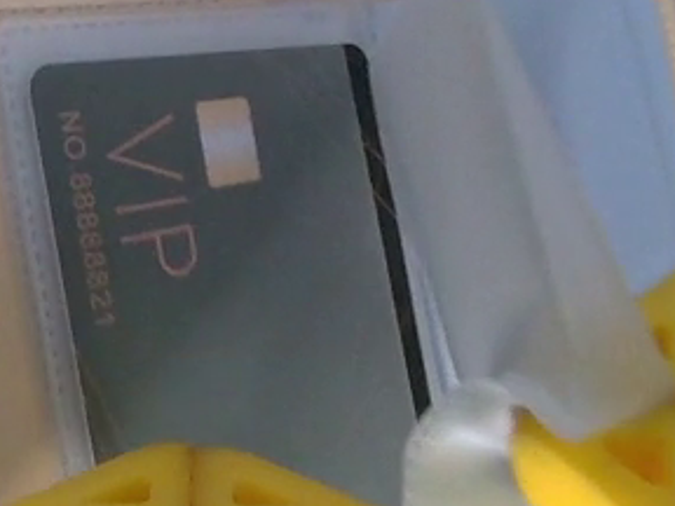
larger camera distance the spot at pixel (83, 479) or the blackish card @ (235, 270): The blackish card @ (235, 270).
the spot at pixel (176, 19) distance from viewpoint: 12.2 centimetres.
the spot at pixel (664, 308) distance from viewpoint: 10.4 centimetres.
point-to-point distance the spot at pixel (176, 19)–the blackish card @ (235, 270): 3.5 centimetres.
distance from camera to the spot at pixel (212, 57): 12.5 centimetres.
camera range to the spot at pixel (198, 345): 12.1 centimetres.
